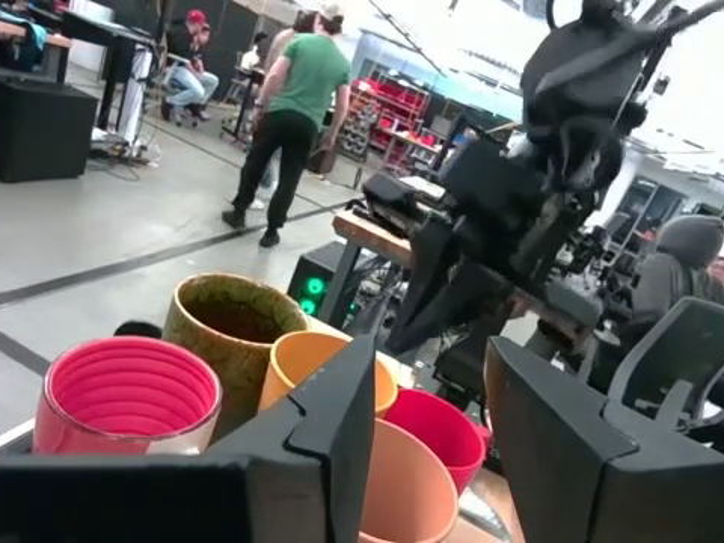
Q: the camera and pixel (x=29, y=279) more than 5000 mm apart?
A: nope
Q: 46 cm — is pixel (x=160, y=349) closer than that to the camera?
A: yep
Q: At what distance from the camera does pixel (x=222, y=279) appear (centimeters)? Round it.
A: 39 cm
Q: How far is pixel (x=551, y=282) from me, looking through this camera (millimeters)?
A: 329 mm
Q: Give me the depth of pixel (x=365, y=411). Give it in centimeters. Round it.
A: 9 cm
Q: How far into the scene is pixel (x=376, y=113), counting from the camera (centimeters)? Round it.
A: 532 cm
